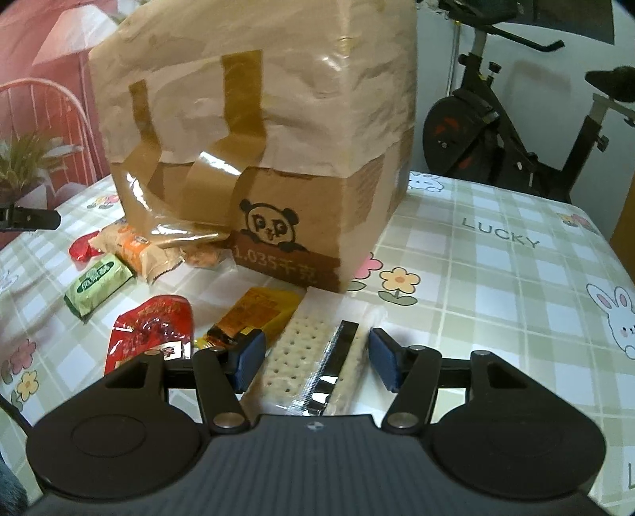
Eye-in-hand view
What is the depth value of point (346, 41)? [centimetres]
Point (346, 41) sits about 10.9 cm away.
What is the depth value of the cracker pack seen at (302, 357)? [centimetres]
The cracker pack seen at (302, 357) sits about 12.8 cm away.
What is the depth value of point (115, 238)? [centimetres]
Point (115, 238) sits about 24.2 cm away.
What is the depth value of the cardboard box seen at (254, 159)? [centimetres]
The cardboard box seen at (254, 159) sits about 15.5 cm away.
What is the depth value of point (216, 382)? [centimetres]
Point (216, 382) sits about 7.3 cm away.
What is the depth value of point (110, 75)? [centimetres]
Point (110, 75) sits about 18.1 cm away.
